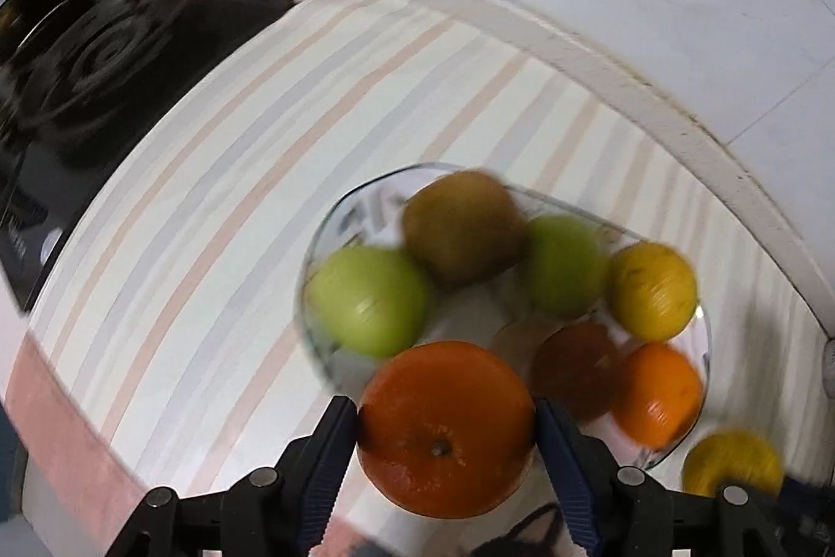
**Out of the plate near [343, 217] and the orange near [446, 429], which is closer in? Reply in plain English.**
The closer one is the orange.

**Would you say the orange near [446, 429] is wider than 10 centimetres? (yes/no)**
no

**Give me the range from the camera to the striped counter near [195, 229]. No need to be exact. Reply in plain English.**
I'd say 22 centimetres.

